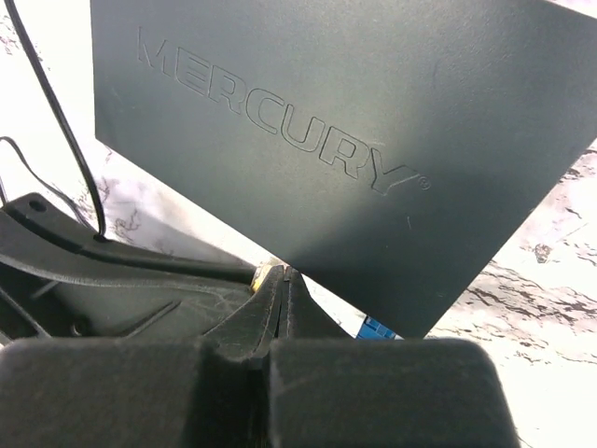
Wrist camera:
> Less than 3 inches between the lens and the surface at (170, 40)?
no
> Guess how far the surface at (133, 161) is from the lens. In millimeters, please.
155 millimeters
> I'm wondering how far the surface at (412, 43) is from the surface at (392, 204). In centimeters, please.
4 centimeters
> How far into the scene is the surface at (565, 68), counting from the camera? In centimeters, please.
7 centimeters
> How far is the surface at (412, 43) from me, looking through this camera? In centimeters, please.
8 centimeters
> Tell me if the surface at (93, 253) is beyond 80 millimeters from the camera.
yes
